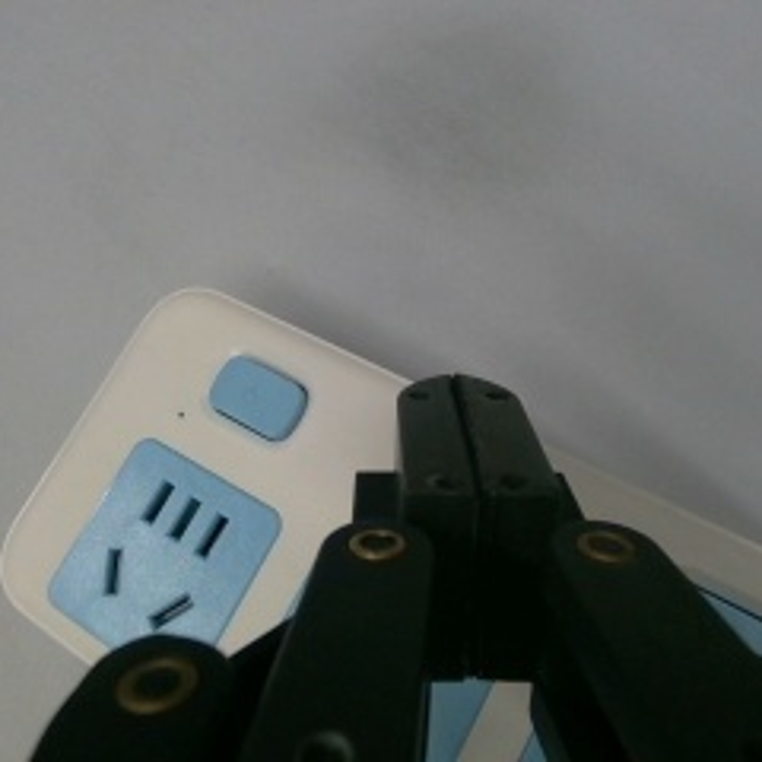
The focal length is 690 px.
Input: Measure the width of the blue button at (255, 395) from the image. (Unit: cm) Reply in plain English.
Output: Measured across, the blue button at (255, 395) comes to 1.1 centimeters.
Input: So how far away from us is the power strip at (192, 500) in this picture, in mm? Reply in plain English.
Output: The distance between the lens and the power strip at (192, 500) is 124 millimeters.
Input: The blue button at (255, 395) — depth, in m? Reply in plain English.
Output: Looking through the camera, the blue button at (255, 395) is about 0.127 meters away.
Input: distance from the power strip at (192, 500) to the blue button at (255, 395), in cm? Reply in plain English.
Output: The blue button at (255, 395) lies at a distance from the power strip at (192, 500) of about 2.2 centimeters.
